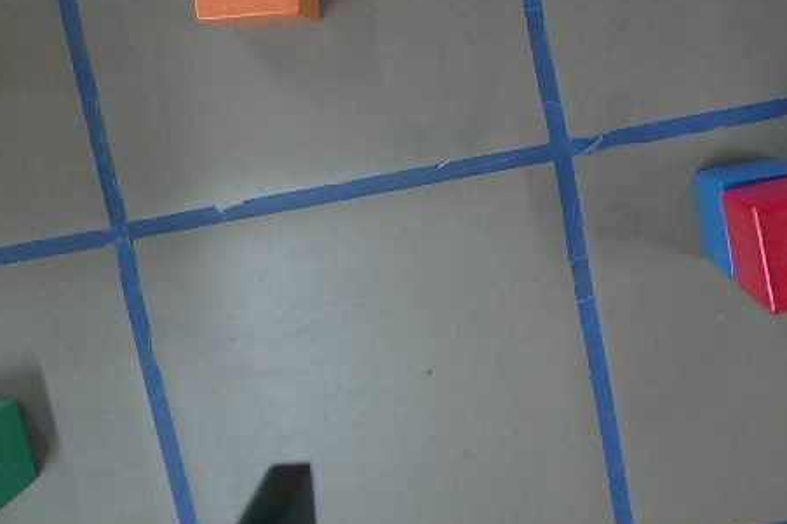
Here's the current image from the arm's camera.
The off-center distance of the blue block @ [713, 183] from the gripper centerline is 3.8 inches right.
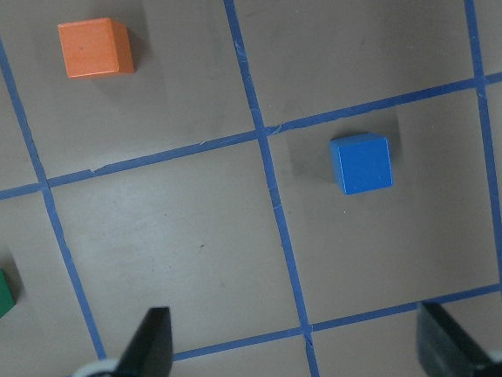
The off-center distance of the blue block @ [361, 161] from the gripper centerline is 3.3 inches right.
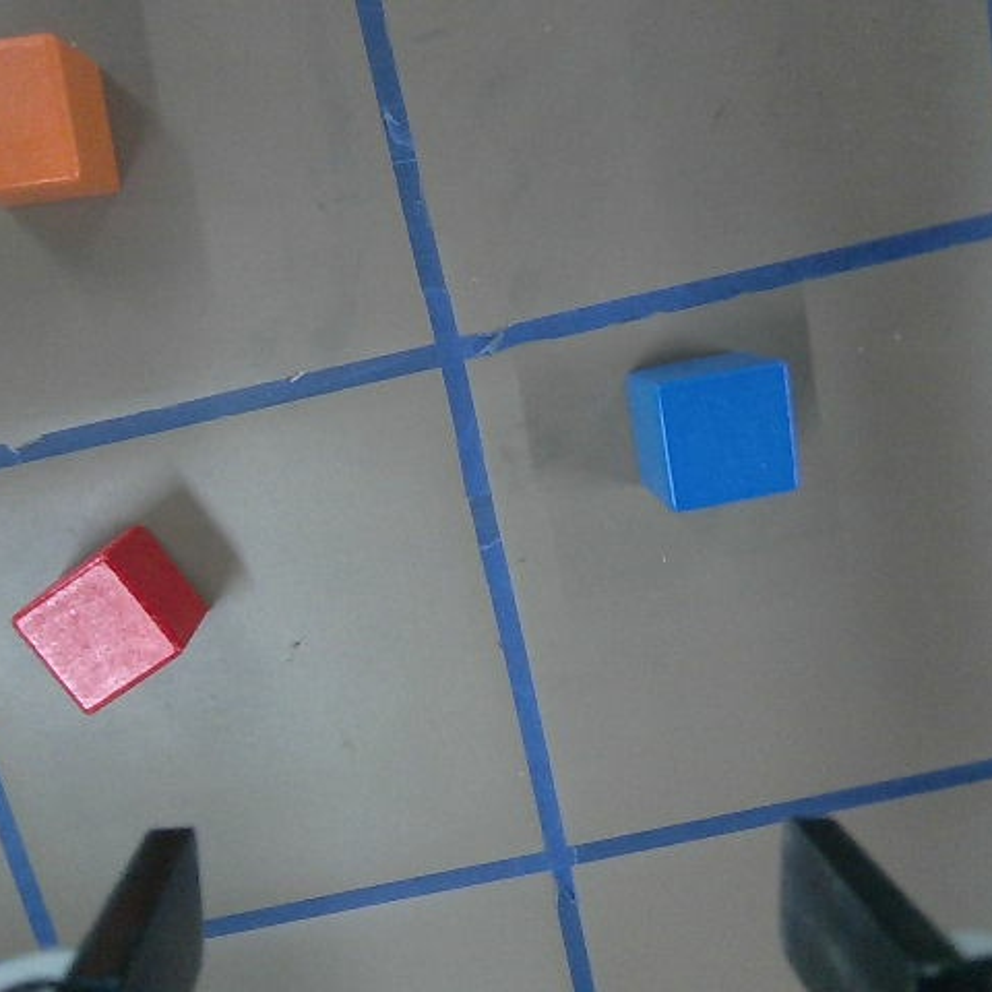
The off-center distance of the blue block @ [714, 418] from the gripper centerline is 3.8 inches right.
